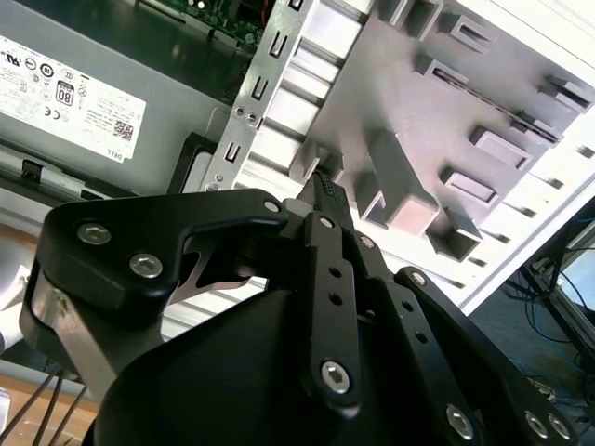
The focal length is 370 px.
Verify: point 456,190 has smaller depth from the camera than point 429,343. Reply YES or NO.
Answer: NO
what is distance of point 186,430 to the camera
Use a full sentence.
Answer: The range from the camera to point 186,430 is 5.4 centimetres.
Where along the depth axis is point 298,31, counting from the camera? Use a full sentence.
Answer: Point 298,31 lies at roughly 16.5 centimetres from the camera.
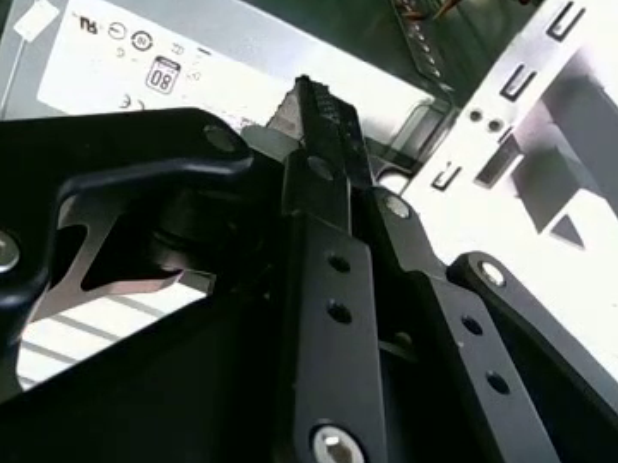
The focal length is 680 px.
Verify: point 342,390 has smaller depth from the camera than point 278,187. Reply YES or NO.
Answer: YES
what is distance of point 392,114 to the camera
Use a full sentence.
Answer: The range from the camera to point 392,114 is 22.3 centimetres.
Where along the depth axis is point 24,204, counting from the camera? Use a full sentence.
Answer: Point 24,204 lies at roughly 8.0 centimetres from the camera.
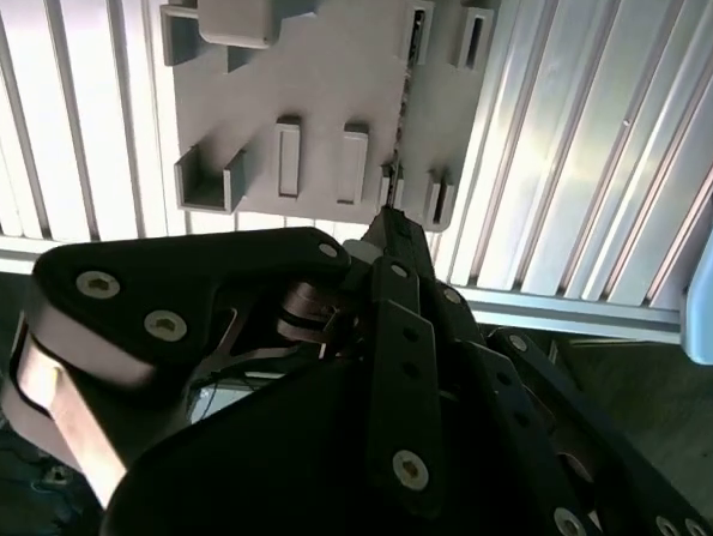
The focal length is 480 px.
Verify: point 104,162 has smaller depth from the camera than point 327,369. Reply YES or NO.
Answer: NO
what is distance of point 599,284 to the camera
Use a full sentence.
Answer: The range from the camera to point 599,284 is 40.4 centimetres.
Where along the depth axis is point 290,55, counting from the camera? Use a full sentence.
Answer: Point 290,55 lies at roughly 31.4 centimetres from the camera.
